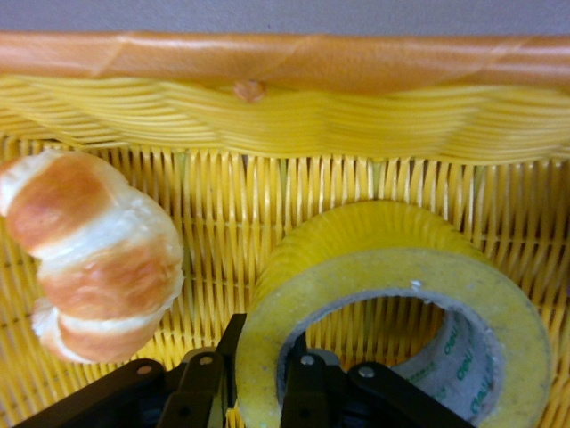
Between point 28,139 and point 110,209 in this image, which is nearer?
point 110,209

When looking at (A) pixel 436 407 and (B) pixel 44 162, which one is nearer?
(A) pixel 436 407

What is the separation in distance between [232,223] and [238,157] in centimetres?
3.1

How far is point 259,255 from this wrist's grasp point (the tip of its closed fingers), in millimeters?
44

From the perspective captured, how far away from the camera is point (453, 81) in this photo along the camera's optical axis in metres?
0.083

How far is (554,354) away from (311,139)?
0.159m

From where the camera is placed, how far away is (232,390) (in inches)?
5.04

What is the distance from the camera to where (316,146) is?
0.461 ft

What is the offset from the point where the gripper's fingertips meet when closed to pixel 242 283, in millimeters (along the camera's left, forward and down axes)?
(12, 9, -29)

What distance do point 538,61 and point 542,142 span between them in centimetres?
5.5

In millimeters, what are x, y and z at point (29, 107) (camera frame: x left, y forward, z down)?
(91, 120, -39)

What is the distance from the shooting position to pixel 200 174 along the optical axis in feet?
0.524

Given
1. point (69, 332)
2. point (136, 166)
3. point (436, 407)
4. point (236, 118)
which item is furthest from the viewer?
point (136, 166)

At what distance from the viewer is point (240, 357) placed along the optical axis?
119 millimetres

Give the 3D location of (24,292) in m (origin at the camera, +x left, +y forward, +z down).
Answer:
(0.136, 0.176, 0.039)

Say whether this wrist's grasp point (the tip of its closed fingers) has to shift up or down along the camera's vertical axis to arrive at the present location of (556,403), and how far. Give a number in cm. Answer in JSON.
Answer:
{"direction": "down", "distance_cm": 3.3}

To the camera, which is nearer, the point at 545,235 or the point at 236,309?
the point at 545,235

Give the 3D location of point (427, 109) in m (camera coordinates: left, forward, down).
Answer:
(-0.039, 0.097, -0.031)

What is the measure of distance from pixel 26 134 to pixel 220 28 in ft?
0.317

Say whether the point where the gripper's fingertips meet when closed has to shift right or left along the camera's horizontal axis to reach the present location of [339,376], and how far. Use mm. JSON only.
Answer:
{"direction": "right", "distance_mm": 28}

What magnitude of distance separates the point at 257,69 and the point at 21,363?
0.200 meters

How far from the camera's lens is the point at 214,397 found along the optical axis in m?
0.093

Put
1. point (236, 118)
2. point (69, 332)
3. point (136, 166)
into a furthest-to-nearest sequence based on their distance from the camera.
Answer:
1. point (136, 166)
2. point (69, 332)
3. point (236, 118)

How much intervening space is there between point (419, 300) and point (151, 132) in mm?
144

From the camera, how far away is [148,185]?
0.537 ft

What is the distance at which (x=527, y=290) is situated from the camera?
0.159m

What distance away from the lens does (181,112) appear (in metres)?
0.118
